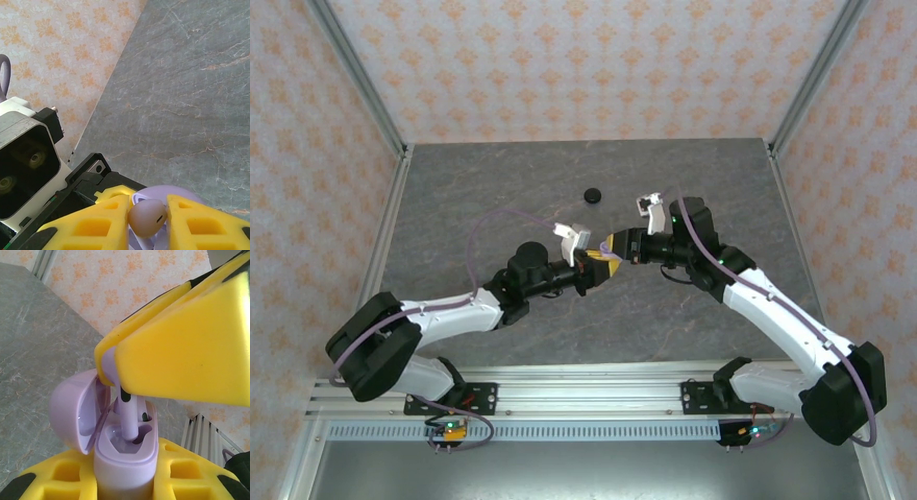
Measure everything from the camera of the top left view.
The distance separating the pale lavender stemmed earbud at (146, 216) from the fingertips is 0.4 inches.
